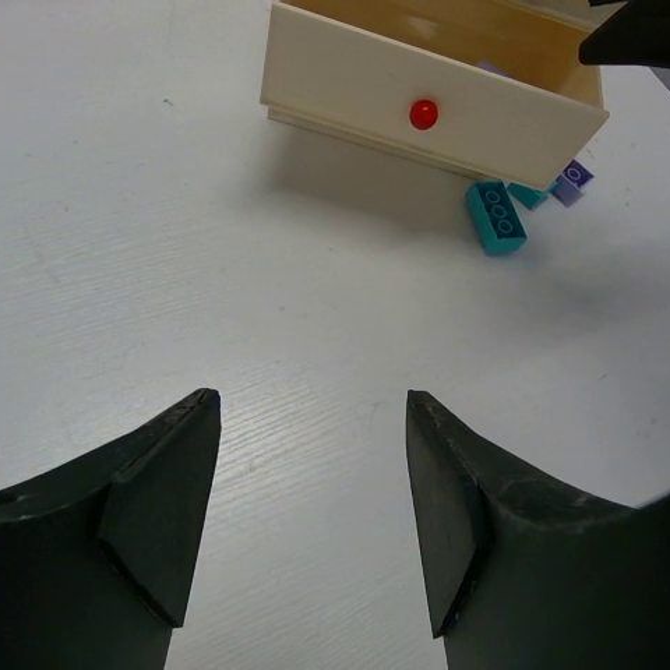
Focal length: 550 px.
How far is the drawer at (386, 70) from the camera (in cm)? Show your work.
True size: about 21.9 cm
Edge pixels: (267, 50), (603, 109)
Apparent size = sqrt((603 - 267)^2 + (109 - 50)^2) = 341 px
Distance from the camera = focal length * true size / apparent size = 550 * 21.9 / 341 = 35.3 cm
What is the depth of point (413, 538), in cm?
36.5
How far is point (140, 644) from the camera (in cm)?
9.1
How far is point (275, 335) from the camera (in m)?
0.41
